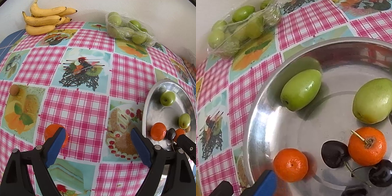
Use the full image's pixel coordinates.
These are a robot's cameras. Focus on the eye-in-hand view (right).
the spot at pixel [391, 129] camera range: 14.2 cm.
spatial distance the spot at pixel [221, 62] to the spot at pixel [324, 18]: 27.0 cm.
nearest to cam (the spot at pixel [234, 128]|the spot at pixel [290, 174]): The spot at pixel [290, 174].
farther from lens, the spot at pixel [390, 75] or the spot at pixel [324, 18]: The spot at pixel [324, 18].
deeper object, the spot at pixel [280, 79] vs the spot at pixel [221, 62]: The spot at pixel [221, 62].
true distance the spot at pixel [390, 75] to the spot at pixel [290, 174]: 15.9 cm.
